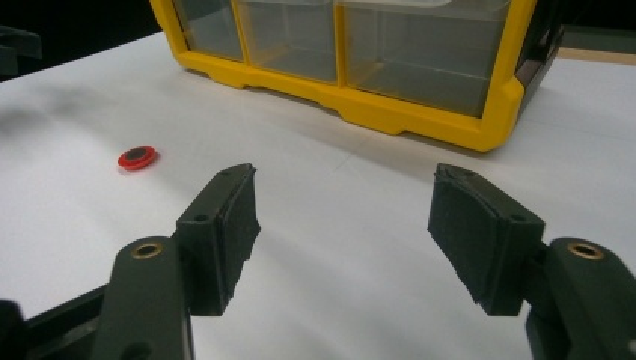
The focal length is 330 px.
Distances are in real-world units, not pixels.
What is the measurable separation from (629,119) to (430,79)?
16.3 centimetres

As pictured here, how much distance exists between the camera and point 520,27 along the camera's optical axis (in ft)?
0.578

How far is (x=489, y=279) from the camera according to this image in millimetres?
78

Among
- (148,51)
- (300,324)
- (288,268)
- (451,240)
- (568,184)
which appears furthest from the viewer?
(148,51)

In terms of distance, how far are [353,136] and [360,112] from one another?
21 millimetres

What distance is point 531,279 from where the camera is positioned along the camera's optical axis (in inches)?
2.87

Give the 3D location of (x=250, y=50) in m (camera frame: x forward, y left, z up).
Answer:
(0.333, 0.068, 0.132)

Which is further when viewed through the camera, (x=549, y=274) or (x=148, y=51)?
(x=148, y=51)

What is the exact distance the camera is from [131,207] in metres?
0.230

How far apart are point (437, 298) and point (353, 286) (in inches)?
1.62

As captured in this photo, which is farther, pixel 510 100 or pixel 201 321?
pixel 510 100

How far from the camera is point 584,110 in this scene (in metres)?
0.269

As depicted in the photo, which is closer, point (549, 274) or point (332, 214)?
point (549, 274)

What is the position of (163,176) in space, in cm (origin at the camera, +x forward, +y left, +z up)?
(25.3, 12.0, 0.2)

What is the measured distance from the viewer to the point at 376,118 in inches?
10.42

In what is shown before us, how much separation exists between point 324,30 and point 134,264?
0.245 metres

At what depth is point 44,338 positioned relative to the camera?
6.2 cm

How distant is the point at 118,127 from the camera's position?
0.323 m

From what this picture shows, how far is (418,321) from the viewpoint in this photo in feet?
0.493

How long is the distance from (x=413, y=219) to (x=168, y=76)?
37.1cm

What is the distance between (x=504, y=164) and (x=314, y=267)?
0.497 feet

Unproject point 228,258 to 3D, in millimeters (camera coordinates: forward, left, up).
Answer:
(77, 21, -19)

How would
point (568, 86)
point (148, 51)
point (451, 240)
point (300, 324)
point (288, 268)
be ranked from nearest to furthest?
point (451, 240)
point (300, 324)
point (288, 268)
point (568, 86)
point (148, 51)
